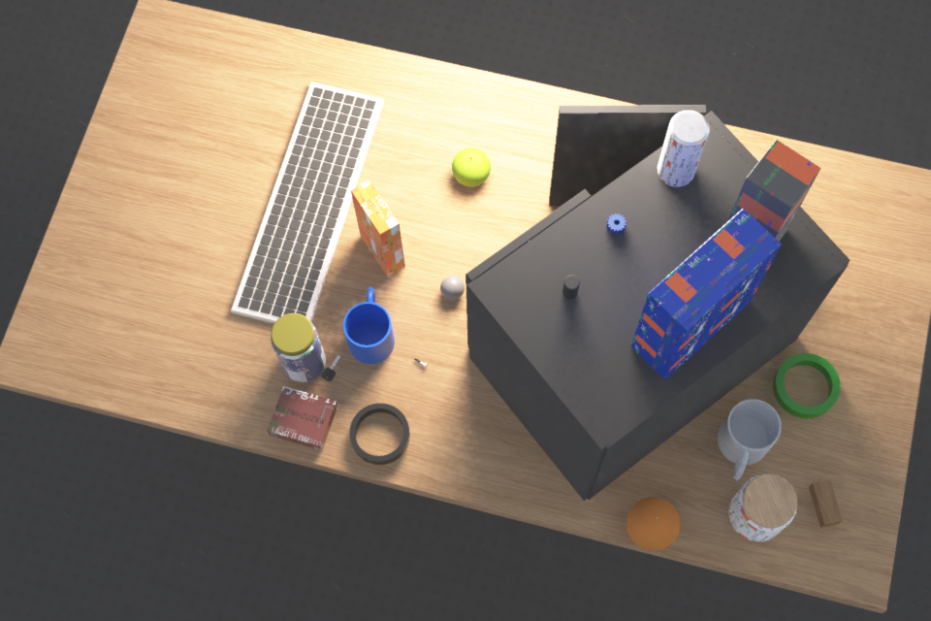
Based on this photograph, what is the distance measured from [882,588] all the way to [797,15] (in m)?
1.688

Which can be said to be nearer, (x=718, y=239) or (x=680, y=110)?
(x=718, y=239)

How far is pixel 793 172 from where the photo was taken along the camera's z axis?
1.660 meters

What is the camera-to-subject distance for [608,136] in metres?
1.977

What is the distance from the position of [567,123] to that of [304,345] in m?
0.510

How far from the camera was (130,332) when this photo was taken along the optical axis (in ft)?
7.053

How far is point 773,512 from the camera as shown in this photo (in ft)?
6.326

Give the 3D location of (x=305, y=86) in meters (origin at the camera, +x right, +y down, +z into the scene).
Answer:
(-0.276, -0.387, 2.300)

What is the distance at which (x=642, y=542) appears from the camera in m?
1.972

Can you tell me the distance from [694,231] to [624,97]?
1.373 meters

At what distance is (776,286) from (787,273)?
27 mm

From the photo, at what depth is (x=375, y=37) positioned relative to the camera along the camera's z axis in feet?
10.574

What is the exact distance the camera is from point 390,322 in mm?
2058

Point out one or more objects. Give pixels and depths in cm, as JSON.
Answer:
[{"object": "box", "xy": [703, 293], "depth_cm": 159.8}, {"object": "jar", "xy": [298, 347], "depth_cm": 198.5}]

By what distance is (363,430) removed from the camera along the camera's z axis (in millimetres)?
2089

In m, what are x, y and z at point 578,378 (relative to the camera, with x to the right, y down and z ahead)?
(0.151, 0.091, 1.775)

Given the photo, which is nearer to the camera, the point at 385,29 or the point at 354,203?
the point at 354,203
